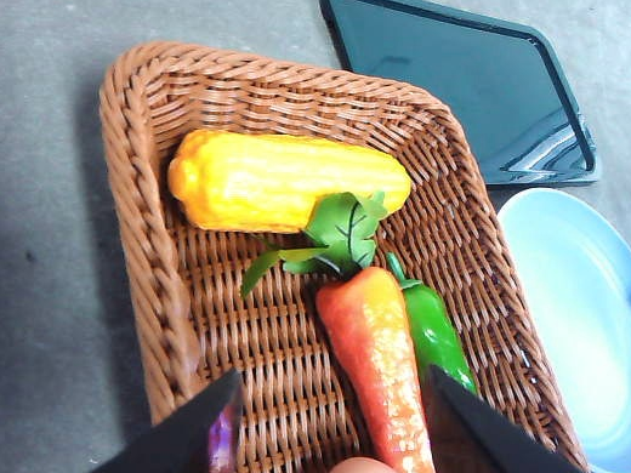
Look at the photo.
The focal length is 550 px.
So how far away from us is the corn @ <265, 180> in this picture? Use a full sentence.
In this image, the depth of the corn @ <265, 180> is roughly 0.237 m.
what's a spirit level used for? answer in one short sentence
it's used to check whether a surface is level or upright.
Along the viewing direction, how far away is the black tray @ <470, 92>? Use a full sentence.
The distance from the camera to the black tray @ <470, 92> is 0.446 m.
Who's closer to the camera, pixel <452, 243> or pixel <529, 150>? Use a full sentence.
In this photo, of pixel <452, 243> and pixel <529, 150>, the one closer to the camera is pixel <452, 243>.
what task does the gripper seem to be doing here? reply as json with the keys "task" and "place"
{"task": "probably picking up or placing toy vegetables", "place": "wicker basket"}
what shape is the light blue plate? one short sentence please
it has a rounded, curved outline, though part of it is cut off by the photo's edge.
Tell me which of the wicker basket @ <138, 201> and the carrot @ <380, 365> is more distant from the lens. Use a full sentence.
In terms of distance to the camera, between the wicker basket @ <138, 201> and the carrot @ <380, 365> the larger belongs to the carrot.
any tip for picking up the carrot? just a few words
grip the body, not the leaves
